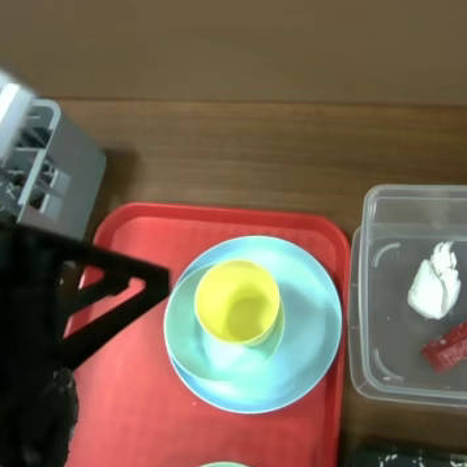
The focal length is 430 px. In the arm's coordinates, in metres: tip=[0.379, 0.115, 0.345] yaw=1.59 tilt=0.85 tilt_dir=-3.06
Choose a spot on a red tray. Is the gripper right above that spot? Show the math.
Red tray: pixel (148, 425)
Going straight down, the gripper lands at: (304, 416)
Offset right in the picture ≈ -0.157 m
Offset up in the picture ≈ -0.011 m
Picture right, in the arm's axes = (cos(yaw), sin(yaw)) = (cos(1.59), sin(1.59)) = (-0.019, 1.000)
Picture up, in the arm's axes = (-sin(yaw), cos(yaw)) = (-1.000, -0.019)
Move = offset right · picture right + offset up · picture up = -0.157 · (-0.019, 1.000) + (-0.011) · (-1.000, -0.019) = (0.014, -0.157) m
Target = tip + move = (0.379, 0.115) + (0.014, -0.157) = (0.393, -0.042) m
Length of the move = √(0.014² + (-0.157)²) = 0.158 m
Lined up (within 0.02 m)? 0.158 ≥ 0.02, so no
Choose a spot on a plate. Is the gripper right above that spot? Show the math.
Plate: pixel (270, 389)
Going straight down, the gripper lands at: (304, 416)
Offset right in the picture ≈ -0.033 m
Offset up in the picture ≈ 0.024 m
Picture right, in the arm's axes = (cos(yaw), sin(yaw)) = (cos(1.59), sin(1.59)) = (-0.019, 1.000)
Picture up, in the arm's axes = (-sin(yaw), cos(yaw)) = (-1.000, -0.019)
Move = offset right · picture right + offset up · picture up = -0.033 · (-0.019, 1.000) + 0.024 · (-1.000, -0.019) = (-0.023, -0.033) m
Target = tip + move = (0.379, 0.115) + (-0.023, -0.033) = (0.356, 0.082) m
Length of the move = √((-0.023)² + (-0.033)²) = 0.040 m
Lined up (within 0.02 m)? 0.040 ≥ 0.02, so no
